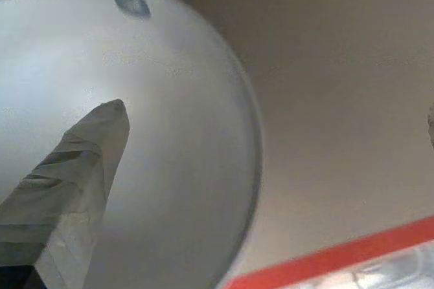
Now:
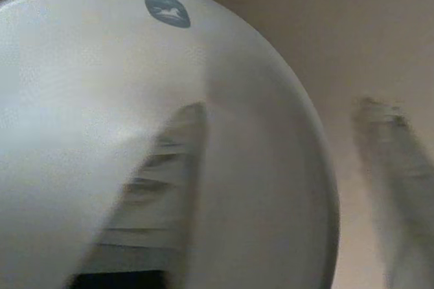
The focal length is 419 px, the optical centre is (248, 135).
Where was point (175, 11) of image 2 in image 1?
[140, 7]
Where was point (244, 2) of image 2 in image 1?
[207, 6]
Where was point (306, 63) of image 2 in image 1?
[261, 56]
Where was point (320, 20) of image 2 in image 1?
[272, 19]
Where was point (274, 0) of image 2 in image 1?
[233, 4]
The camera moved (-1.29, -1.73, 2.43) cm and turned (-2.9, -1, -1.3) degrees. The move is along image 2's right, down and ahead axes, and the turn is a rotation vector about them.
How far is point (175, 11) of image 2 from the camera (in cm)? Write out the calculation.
In image 1: (140, 7)
Lens distortion: small
Without the rotation = (140, 7) rotated by (2.9, 1, 1.3) degrees = (149, -18)
Parallax in y = -18 - 11 = -29 px
Pixels from centre = -18 - 135 = -153 px
Depth = (focal length * move down - pixels from centre * move ahead) / parallax = (419 * (-1.73) - (-153) * 2.43) / (-29) = (-724.87 - (-371.79)) / (-29) = -353.08 / (-29) = 12.2 cm
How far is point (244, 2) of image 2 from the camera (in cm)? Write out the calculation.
In image 1: (207, 6)
Lens distortion: small
Without the rotation = (207, 6) rotated by (2.9, 1, 1.3) degrees = (217, -18)
Parallax in x = 217 - 244 = -27 px
Pixels from centre = 217 - 248 = -31 px
Depth = (focal length * move right - pixels from centre * move ahead) / parallax = (419 * (-1.29) - (-31) * 2.43) / (-27) = (-540.51 - (-75.33)) / (-27) = -465.18 / (-27) = 17.2 cm
